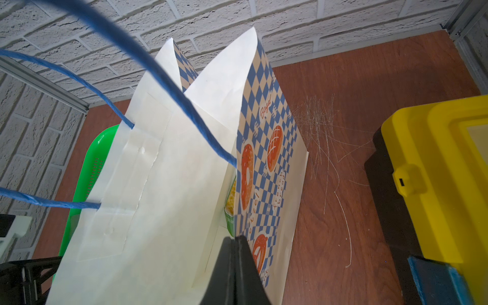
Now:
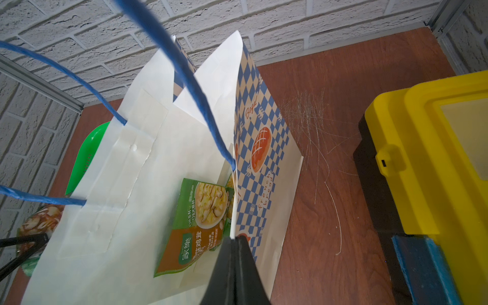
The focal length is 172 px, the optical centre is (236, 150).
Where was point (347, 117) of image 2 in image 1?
[358, 124]
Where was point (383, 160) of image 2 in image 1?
[401, 179]
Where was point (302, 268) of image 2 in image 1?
[311, 279]
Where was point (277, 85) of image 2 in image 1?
[285, 89]
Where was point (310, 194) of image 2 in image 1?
[319, 204]
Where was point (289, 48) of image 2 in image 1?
[298, 50]
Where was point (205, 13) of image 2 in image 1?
[213, 15]
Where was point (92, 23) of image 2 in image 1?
hidden
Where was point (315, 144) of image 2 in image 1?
[324, 152]
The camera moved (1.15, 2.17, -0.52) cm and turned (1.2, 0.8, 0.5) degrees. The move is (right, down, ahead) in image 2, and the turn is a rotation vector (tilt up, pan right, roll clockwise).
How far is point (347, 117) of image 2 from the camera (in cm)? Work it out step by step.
Same point in image 1: (358, 124)
Lens distortion: small
With the camera's turn undone = (358, 124) rotated by (-1.2, -0.8, -0.5) degrees = (354, 127)
Shift in y = 127 − 117 = 10 px
Pixels from centre = 127 − 150 = -23 px
Depth = (focal length × move down − pixels from centre × move ahead) ÷ shift = (172 × 2.17 − (-23) × (-0.52)) ÷ 10 = (373.24 − 11.96) ÷ 10 = 361.28 ÷ 10 = 36.1 cm
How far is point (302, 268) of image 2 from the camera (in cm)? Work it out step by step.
Same point in image 1: (311, 279)
Lens distortion: small, but non-square pixels can throw off triangulation
Depth by eye ≈ 29.5 cm
